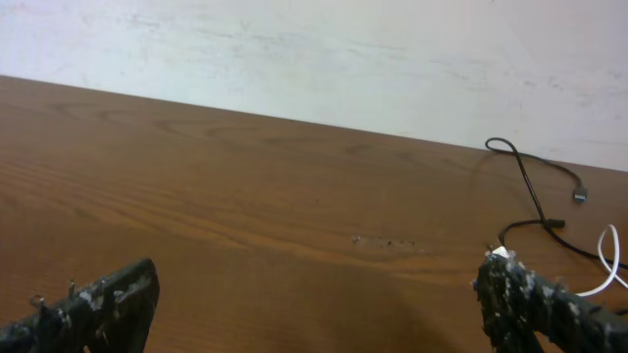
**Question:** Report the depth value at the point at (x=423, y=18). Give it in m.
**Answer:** 0.502 metres

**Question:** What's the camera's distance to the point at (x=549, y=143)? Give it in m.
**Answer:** 0.573 metres

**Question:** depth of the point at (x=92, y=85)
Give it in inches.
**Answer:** 25.3 inches

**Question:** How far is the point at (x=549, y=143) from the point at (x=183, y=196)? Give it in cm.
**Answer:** 62.2 centimetres

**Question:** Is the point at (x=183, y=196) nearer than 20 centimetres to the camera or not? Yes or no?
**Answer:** no

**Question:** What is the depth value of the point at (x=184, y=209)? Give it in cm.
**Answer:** 36.7 centimetres

